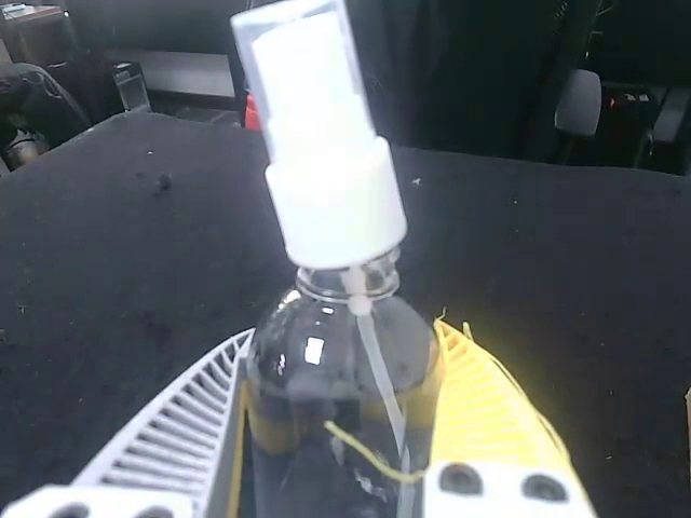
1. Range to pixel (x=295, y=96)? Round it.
Looks like 8cm.
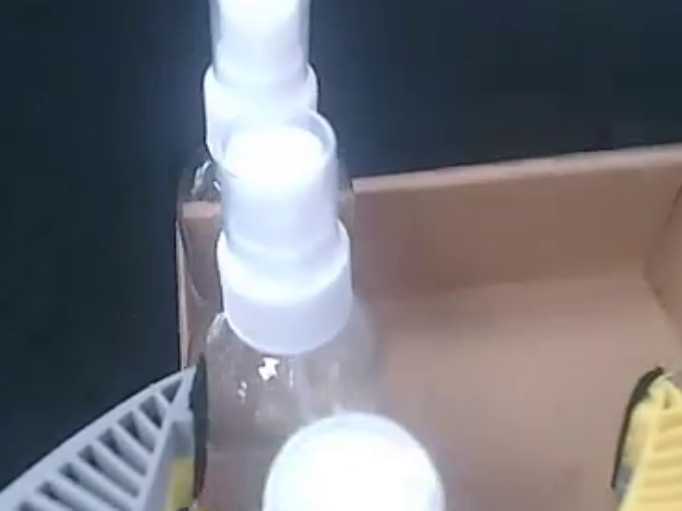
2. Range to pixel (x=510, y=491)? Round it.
Looks like 24cm.
